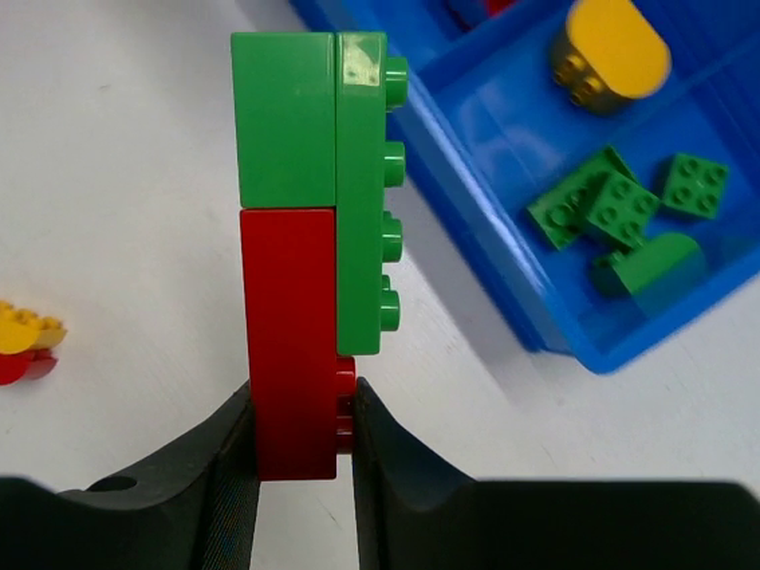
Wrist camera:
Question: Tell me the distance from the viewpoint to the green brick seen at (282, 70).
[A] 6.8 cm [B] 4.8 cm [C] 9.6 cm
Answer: C

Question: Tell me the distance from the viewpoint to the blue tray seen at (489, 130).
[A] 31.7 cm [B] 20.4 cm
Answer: A

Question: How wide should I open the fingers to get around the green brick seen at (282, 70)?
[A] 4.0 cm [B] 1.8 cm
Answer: B

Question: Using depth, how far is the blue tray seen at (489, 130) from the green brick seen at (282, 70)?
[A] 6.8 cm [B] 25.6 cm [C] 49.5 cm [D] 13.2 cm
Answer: B

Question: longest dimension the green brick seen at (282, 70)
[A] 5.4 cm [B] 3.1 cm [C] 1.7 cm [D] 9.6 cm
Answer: B

